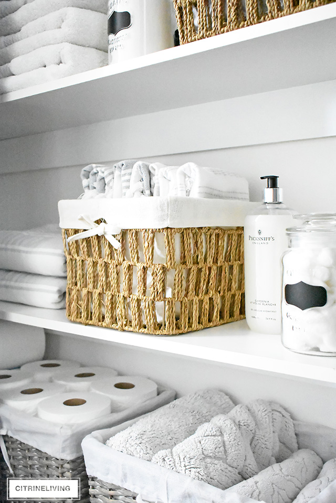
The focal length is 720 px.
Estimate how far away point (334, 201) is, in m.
1.135
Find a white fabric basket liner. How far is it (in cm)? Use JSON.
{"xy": [154, 212], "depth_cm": 100.7}
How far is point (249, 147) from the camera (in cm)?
122.9
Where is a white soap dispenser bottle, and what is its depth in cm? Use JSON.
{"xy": [266, 258], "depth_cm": 101.4}
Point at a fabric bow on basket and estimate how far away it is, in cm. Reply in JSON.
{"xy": [98, 231], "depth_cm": 107.4}
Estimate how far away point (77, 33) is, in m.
1.211
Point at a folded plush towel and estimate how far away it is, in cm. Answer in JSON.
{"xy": [232, 445], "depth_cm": 104.3}
